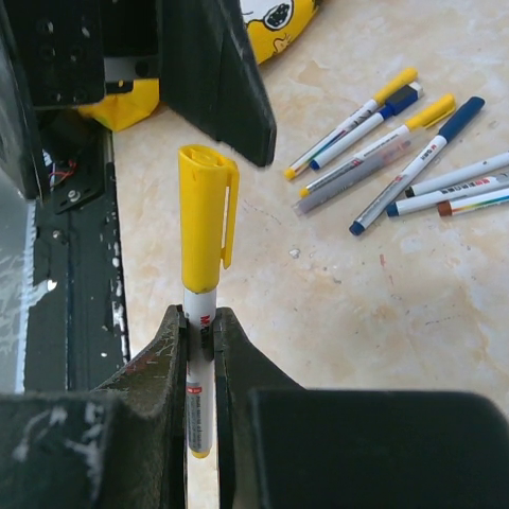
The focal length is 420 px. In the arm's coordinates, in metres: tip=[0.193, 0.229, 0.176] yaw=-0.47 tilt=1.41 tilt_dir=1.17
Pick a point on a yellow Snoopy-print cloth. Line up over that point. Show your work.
Yellow Snoopy-print cloth: pixel (276, 21)
Spot straight below the gripper: (310, 400)
Error right in the picture ≈ 0.018 m (measured in the arm's xy plane; from this camera angle, the point appears left of the landing spot)
Error up in the picture ≈ 0.365 m
Picture right, in the arm's axes = (cos(yaw), sin(yaw)) = (cos(-0.47), sin(-0.47)) = (0.892, -0.453)
Picture up, in the arm's axes = (-sin(yaw), cos(yaw)) = (0.453, 0.892)
Move = error right × picture right + error up × picture up = 0.018 × (0.892, -0.453) + 0.365 × (0.453, 0.892) = (0.181, 0.317) m
Target = tip + move = (0.193, 0.229) + (0.181, 0.317) = (0.374, 0.546) m
Length of the move = √(0.181² + 0.317²) = 0.365 m
Lined up to begin with (within 0.02 m)? 0.365 ≥ 0.02, so no
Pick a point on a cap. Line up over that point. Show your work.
Cap: pixel (208, 174)
Spot straight below the gripper: (310, 400)
Error right in the picture ≈ 0.028 m (measured in the arm's xy plane; from this camera angle, the point appears left of the landing spot)
Error up in the picture ≈ 0.006 m
Picture right, in the arm's axes = (cos(yaw), sin(yaw)) = (cos(-0.47), sin(-0.47)) = (0.892, -0.453)
Picture up, in the arm's axes = (-sin(yaw), cos(yaw)) = (0.453, 0.892)
Move = error right × picture right + error up × picture up = 0.028 × (0.892, -0.453) + 0.006 × (0.453, 0.892) = (0.028, -0.007) m
Target = tip + move = (0.193, 0.229) + (0.028, -0.007) = (0.221, 0.222) m
Length of the move = √(0.028² + (-0.007)²) = 0.029 m
Lined up to begin with (within 0.02 m)? 0.029 ≥ 0.02, so no
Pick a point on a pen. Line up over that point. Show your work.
Pen: pixel (474, 105)
Spot straight below the gripper: (310, 400)
Error right in the picture ≈ 0.154 m
Error up in the picture ≈ 0.200 m
Picture right, in the arm's axes = (cos(yaw), sin(yaw)) = (cos(-0.47), sin(-0.47)) = (0.892, -0.453)
Picture up, in the arm's axes = (-sin(yaw), cos(yaw)) = (0.453, 0.892)
Move = error right × picture right + error up × picture up = 0.154 × (0.892, -0.453) + 0.200 × (0.453, 0.892) = (0.228, 0.109) m
Target = tip + move = (0.193, 0.229) + (0.228, 0.109) = (0.421, 0.338) m
Length of the move = √(0.228² + 0.109²) = 0.253 m
Lined up to begin with (within 0.02 m)? 0.253 ≥ 0.02, so no
